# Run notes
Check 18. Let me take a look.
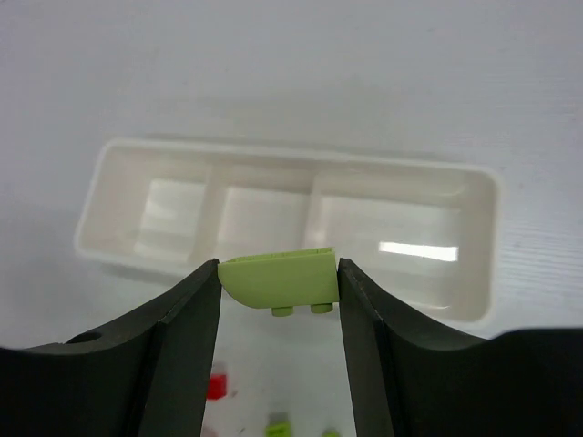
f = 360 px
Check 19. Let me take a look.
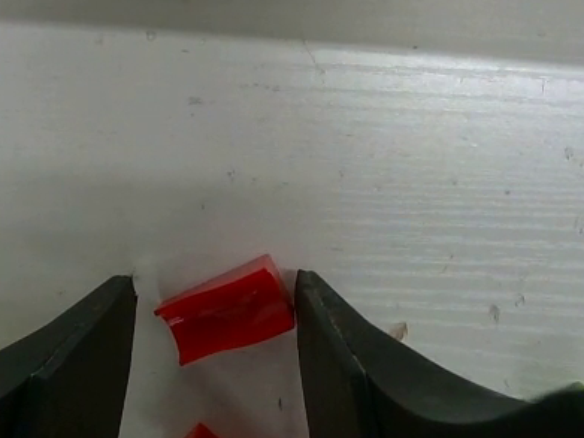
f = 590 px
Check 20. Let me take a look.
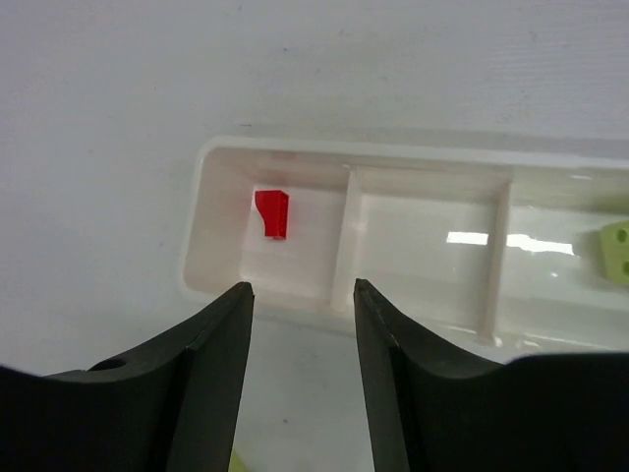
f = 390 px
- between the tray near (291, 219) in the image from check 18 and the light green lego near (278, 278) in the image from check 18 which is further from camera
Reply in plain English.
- My answer is the tray.
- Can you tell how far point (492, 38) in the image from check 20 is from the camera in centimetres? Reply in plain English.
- It's about 25.3 centimetres away.
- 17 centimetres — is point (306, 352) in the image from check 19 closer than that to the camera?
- yes
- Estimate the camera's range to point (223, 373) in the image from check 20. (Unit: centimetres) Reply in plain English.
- 10.7 centimetres or so.
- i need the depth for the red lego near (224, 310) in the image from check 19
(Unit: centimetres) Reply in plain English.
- Somewhere near 14.5 centimetres.
